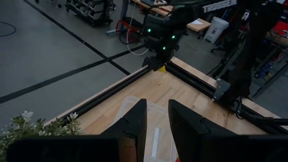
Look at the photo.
Q: By how much, and which way, is the tupperware at pixel (128, 103) off to the side of the gripper?
A: left by 6.2 cm
Q: how far forward must the claw go to be level with the tupperware at pixel (128, 103)
A: roughly 30.6 cm
